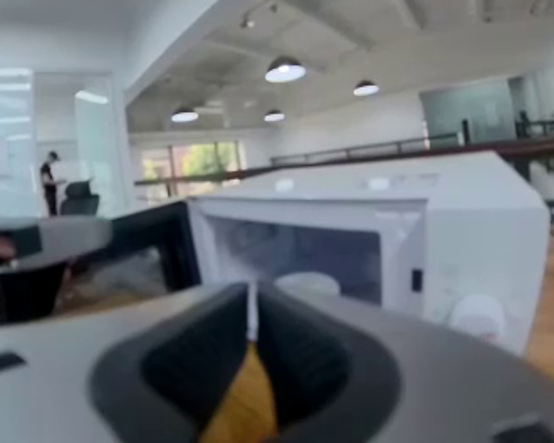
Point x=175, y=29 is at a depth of 1.54 m.
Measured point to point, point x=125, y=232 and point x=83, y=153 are 3.33 m apart.
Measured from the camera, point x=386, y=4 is 3.03 m away.
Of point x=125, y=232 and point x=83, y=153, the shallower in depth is point x=125, y=232.
